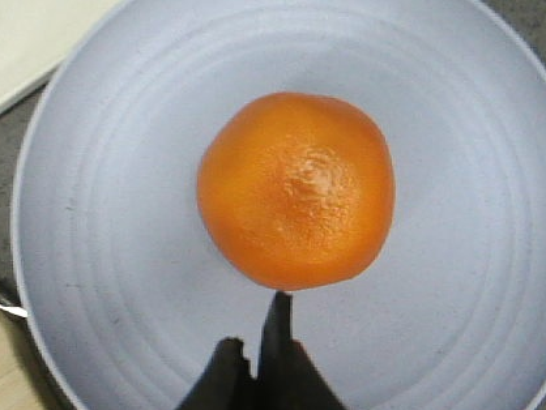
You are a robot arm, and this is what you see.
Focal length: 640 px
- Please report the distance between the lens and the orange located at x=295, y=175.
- About 8.6 in.
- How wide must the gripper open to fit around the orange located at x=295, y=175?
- About 2.7 in.
